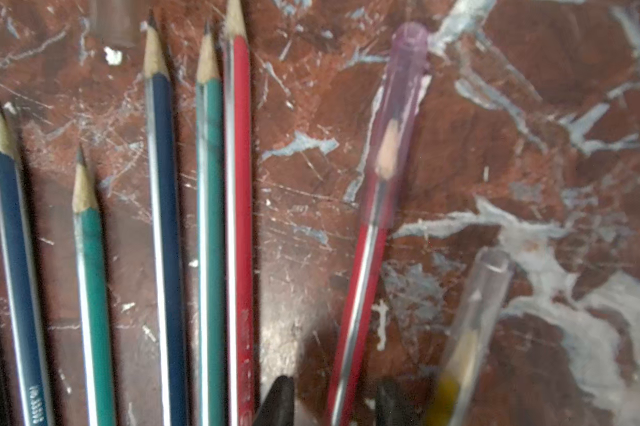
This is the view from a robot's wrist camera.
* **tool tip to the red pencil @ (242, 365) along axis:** 0.7 cm
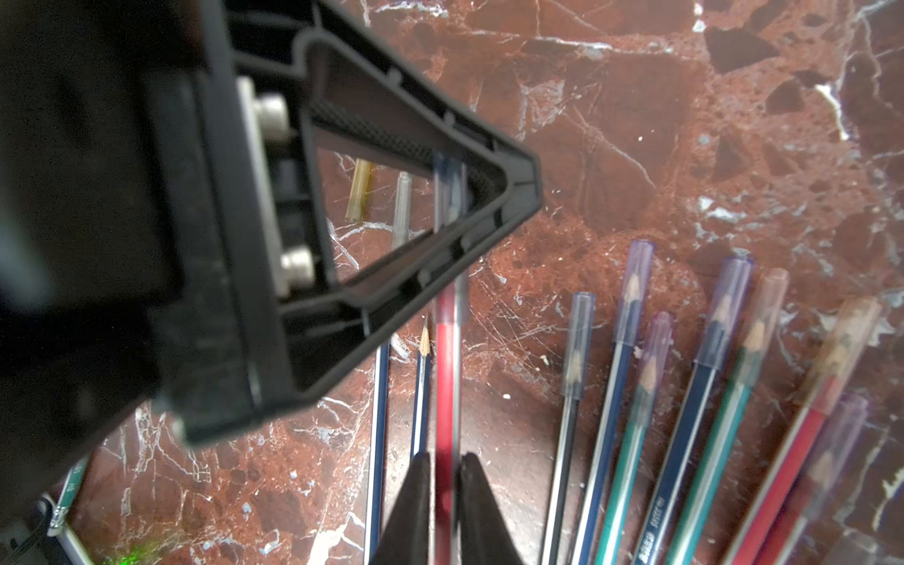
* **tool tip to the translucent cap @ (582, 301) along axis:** 6.9 cm
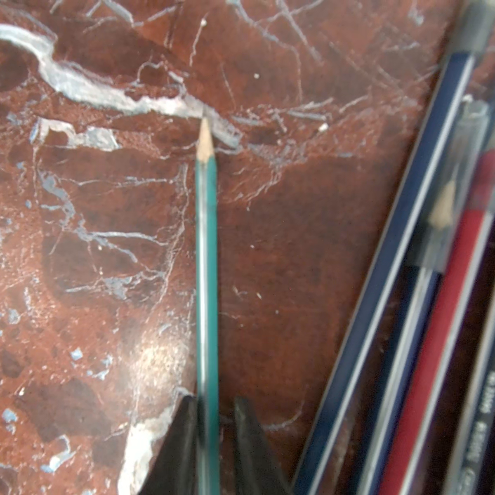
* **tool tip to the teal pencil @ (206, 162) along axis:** 3.5 cm
